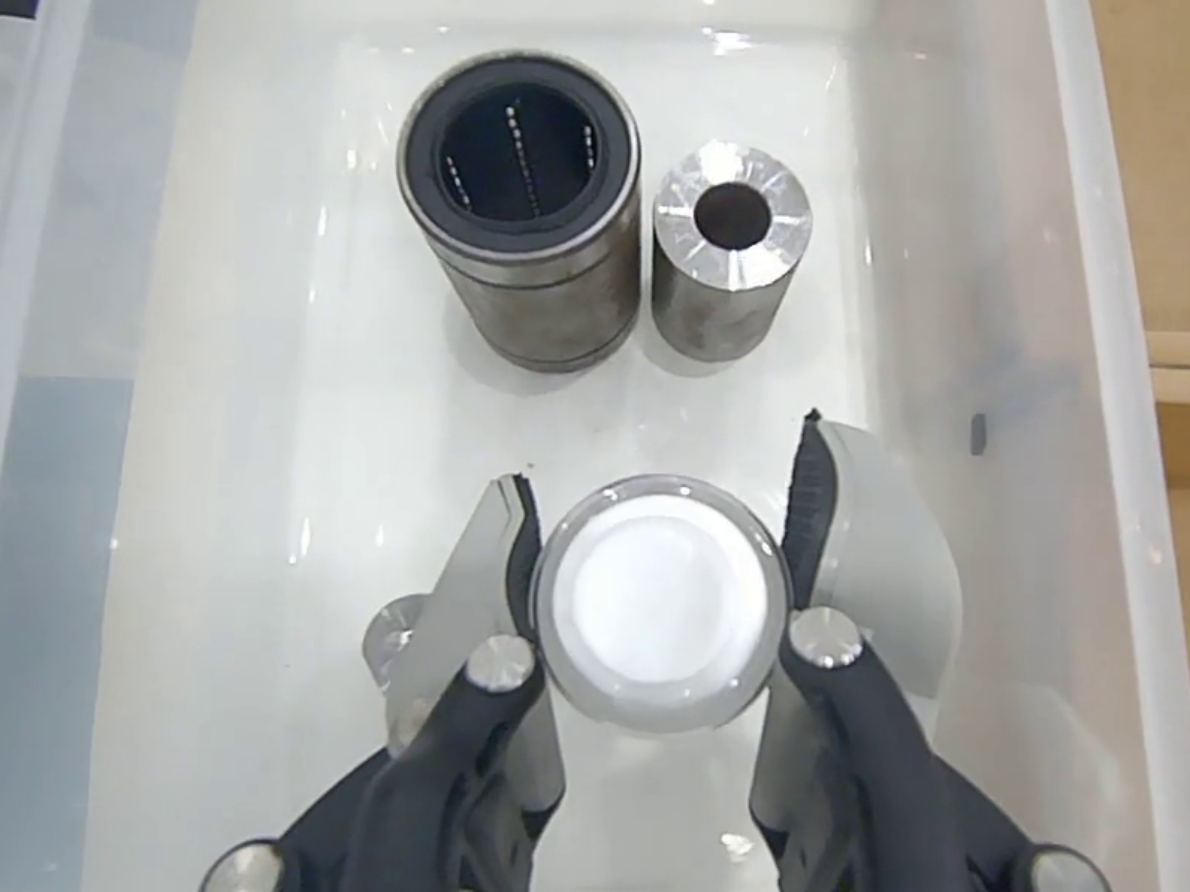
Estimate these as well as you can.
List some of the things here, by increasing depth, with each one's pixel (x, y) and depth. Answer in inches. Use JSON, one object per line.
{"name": "small metal part", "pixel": [500, 664], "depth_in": 3.5}
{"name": "small metal part", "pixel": [824, 637], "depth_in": 3.5}
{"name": "silver metal cylinder", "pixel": [733, 223], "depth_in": 7.0}
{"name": "silver metal cylinder", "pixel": [519, 172], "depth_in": 7.4}

